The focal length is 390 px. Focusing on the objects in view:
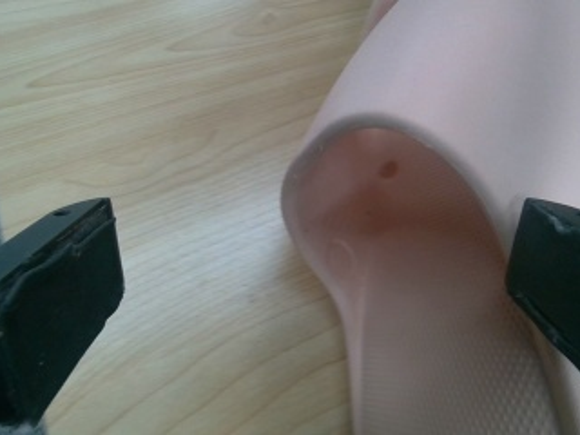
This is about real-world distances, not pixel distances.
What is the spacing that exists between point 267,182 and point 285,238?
3.0 cm

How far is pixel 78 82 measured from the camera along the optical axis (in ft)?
0.680

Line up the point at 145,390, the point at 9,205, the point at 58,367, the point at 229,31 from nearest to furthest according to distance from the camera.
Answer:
1. the point at 58,367
2. the point at 145,390
3. the point at 9,205
4. the point at 229,31

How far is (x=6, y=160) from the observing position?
0.190 meters

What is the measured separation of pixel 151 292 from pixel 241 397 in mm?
60

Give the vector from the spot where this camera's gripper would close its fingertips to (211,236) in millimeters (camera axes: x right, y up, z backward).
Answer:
(-47, -7, -74)

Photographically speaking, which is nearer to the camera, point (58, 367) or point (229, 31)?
point (58, 367)

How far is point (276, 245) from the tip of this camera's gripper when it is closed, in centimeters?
7.7

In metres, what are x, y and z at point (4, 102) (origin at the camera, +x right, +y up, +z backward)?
(-0.146, 0.059, -0.200)

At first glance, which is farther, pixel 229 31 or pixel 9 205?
pixel 229 31

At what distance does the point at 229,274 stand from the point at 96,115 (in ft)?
0.357

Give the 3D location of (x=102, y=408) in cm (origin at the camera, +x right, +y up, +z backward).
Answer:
(-7.6, -7.8, -15.9)

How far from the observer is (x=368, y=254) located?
17.8cm

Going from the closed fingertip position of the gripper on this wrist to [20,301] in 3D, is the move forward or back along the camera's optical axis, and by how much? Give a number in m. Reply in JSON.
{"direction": "back", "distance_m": 0.052}

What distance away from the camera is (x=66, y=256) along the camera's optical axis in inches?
2.72

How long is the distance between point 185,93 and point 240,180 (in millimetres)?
59

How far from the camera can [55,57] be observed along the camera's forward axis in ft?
0.694

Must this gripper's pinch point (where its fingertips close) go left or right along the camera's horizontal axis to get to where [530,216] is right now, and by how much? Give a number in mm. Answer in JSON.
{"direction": "right", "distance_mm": 40}

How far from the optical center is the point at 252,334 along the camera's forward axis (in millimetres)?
173

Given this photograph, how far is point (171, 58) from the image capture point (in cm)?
21.7

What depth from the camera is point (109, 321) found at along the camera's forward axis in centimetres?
17.0

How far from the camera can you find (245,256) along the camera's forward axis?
0.184 meters

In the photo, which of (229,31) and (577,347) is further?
(229,31)

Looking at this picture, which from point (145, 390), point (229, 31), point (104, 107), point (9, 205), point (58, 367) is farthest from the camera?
point (229, 31)

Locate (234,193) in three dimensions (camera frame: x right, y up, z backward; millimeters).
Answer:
(-27, 12, -194)

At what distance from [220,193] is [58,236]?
0.124 meters

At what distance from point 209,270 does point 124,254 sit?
0.040 m
